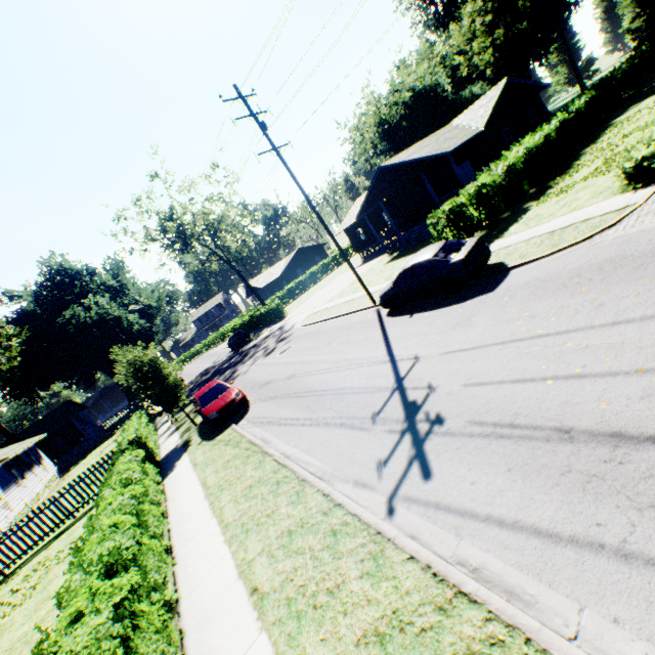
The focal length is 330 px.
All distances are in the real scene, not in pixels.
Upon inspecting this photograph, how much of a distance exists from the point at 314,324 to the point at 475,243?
13.4 m

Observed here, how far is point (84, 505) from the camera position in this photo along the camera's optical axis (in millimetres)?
16547

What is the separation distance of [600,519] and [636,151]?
11.6 meters

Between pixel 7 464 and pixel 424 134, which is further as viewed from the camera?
pixel 424 134

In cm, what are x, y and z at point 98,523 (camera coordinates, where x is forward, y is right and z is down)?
(721, -503, 431)

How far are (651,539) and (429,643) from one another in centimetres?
236

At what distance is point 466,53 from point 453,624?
251ft

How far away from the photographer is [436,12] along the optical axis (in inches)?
1486

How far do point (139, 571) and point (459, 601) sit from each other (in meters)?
5.29

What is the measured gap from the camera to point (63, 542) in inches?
550

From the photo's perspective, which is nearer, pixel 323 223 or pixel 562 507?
pixel 562 507

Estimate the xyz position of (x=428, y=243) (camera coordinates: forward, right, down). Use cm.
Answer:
(2394, 737, -617)

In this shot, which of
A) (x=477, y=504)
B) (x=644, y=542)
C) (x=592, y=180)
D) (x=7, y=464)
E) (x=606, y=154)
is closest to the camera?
(x=644, y=542)

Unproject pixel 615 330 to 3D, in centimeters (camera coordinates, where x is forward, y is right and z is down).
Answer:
(559, 492, 4)

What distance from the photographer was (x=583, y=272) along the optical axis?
7762mm

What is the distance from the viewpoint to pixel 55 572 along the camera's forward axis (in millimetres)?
11531

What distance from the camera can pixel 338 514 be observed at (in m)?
5.63

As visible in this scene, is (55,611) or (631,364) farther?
(55,611)

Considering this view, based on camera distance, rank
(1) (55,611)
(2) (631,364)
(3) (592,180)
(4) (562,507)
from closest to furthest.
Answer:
(4) (562,507), (2) (631,364), (1) (55,611), (3) (592,180)

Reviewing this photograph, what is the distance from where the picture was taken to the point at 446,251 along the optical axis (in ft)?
38.1

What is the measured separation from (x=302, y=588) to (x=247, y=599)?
1156mm

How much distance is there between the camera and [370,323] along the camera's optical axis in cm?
1480

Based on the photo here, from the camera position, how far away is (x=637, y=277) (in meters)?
6.44
